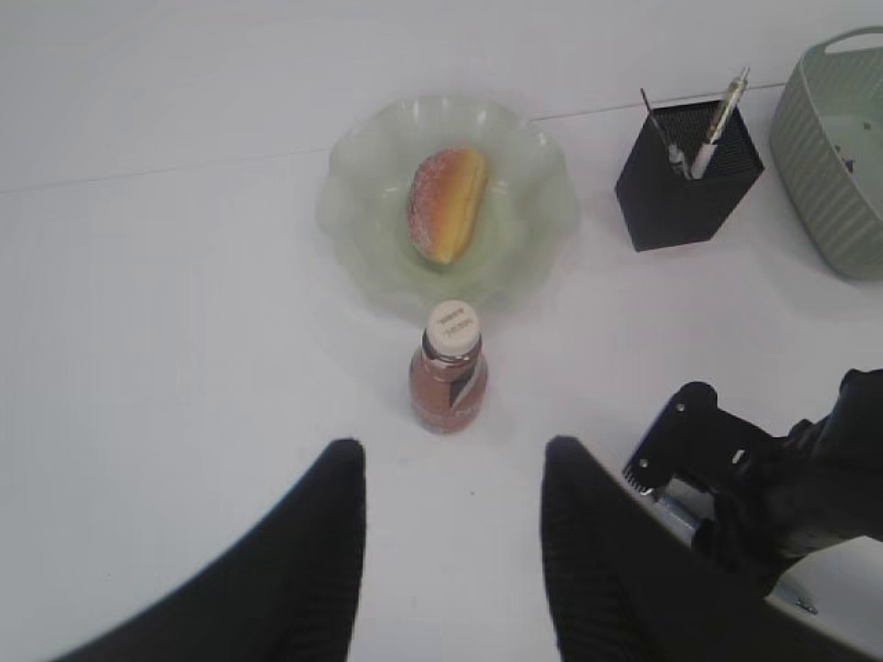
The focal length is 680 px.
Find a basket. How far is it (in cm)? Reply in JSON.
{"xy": [835, 153], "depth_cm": 55.3}
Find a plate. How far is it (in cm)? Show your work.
Location: (360, 213)
Opposite edges: (347, 268), (549, 139)
Size in the image = √((549 - 347)² + (268 - 139)²) = 240 px
Actual size ≈ 21.4 cm
Depth = focal length × actual size / size in the image = 680 × 21.4 / 240 = 60.6 cm
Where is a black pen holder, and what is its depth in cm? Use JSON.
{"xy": [689, 174], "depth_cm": 52.7}
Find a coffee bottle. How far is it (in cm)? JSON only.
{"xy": [449, 370], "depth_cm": 42.5}
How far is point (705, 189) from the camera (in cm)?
52.7
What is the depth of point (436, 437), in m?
0.54
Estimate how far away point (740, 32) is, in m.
0.73
